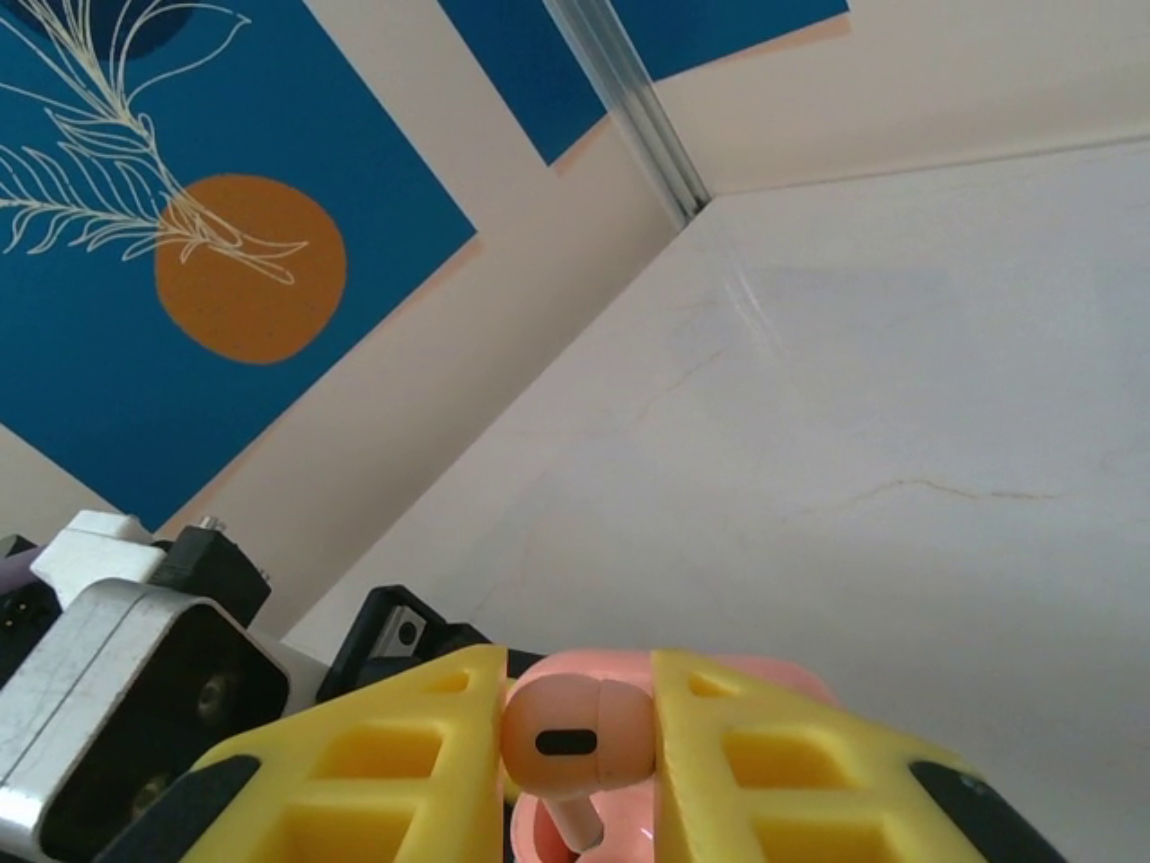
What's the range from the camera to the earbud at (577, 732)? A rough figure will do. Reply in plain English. Looking through the camera, the earbud at (577, 732) is about 8 centimetres away.
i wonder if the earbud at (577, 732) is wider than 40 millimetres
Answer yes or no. No
